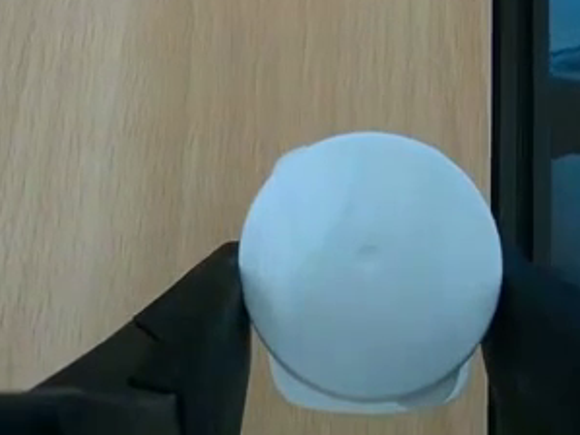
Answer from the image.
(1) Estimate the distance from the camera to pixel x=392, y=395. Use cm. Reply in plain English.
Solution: The camera sees pixel x=392, y=395 at a depth of 9.1 centimeters.
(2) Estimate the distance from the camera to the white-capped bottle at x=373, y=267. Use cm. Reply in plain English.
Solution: The camera sees the white-capped bottle at x=373, y=267 at a depth of 9.2 centimeters.
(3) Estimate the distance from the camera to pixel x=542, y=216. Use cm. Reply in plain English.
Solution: The camera sees pixel x=542, y=216 at a depth of 21.0 centimeters.
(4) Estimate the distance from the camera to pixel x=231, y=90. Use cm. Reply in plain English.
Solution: The camera sees pixel x=231, y=90 at a depth of 18.7 centimeters.
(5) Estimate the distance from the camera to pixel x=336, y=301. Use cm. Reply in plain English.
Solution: The camera sees pixel x=336, y=301 at a depth of 9.2 centimeters.
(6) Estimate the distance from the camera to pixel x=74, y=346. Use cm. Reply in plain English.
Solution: The camera sees pixel x=74, y=346 at a depth of 17.6 centimeters.
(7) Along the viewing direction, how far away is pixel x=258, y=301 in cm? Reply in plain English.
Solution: The distance from the camera to pixel x=258, y=301 is 9.3 centimeters.
